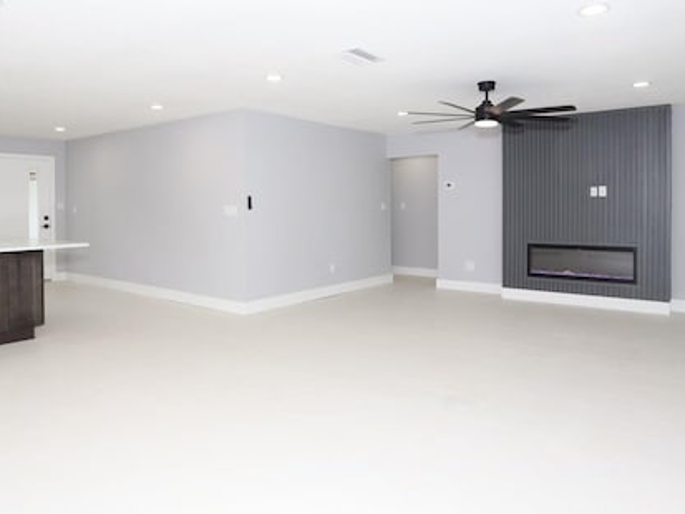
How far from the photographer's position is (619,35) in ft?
13.3

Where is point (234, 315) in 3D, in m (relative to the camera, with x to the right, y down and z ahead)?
(-1.20, 0.65, 6.54)

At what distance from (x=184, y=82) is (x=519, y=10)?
9.71ft

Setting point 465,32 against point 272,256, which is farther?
point 272,256

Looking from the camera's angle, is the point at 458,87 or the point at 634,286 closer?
the point at 458,87

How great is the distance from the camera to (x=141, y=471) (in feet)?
8.70

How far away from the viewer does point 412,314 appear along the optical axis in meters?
6.65

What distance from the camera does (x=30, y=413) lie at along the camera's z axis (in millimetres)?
3370

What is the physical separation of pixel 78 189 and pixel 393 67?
623cm

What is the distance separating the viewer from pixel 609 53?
14.8 feet

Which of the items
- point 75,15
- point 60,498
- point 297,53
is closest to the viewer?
point 60,498

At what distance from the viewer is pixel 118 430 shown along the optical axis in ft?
10.3

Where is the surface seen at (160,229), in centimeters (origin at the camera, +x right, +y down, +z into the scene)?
(-238, -36, 762)

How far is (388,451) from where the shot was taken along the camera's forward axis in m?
2.92

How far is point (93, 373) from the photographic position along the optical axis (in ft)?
13.7

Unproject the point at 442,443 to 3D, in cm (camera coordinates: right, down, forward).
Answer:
(50, 94, 303)

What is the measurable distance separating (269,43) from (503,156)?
179 inches

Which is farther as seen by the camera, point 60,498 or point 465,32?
point 465,32

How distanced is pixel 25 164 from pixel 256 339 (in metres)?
5.84

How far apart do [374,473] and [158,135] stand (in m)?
6.11

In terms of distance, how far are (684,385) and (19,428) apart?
4.12m

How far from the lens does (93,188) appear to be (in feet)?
28.7

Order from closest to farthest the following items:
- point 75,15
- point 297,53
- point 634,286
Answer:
point 75,15 < point 297,53 < point 634,286
